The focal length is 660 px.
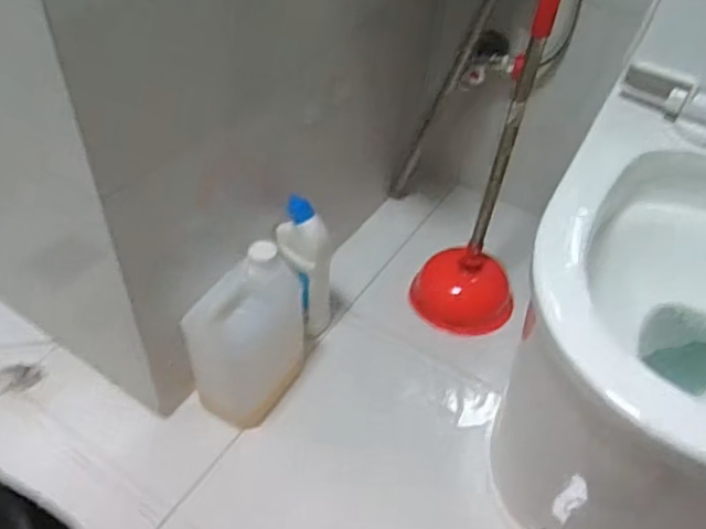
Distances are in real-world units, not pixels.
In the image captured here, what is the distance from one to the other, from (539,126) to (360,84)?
0.289 m

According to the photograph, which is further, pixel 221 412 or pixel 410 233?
pixel 410 233

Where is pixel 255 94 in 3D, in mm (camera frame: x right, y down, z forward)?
(-146, -254, 970)

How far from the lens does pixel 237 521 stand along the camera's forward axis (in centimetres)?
83.9

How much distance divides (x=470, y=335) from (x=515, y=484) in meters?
0.249

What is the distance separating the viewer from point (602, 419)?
55.6 cm

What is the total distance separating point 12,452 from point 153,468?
177mm

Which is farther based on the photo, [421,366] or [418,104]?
[418,104]

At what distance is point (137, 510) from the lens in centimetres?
79.7

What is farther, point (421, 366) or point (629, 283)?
point (421, 366)

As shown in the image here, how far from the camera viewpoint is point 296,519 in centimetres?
85.9

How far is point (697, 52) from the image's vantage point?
2.315ft

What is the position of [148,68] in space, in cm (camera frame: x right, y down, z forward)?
(-29.6, -28.4, 93.0)

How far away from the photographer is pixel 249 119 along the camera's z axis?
3.213ft

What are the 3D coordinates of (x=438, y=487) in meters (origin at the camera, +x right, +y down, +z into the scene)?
(0.112, 0.296, 0.877)

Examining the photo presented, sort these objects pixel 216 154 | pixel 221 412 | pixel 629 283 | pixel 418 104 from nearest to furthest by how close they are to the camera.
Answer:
pixel 629 283 < pixel 221 412 < pixel 216 154 < pixel 418 104

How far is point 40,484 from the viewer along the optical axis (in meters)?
0.780

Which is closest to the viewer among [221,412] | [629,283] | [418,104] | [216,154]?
[629,283]

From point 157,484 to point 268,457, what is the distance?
150mm

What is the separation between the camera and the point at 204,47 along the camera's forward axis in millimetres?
943

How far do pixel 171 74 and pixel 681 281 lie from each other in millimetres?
725

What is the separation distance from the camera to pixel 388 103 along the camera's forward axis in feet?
3.535

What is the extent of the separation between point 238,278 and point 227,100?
31.5cm
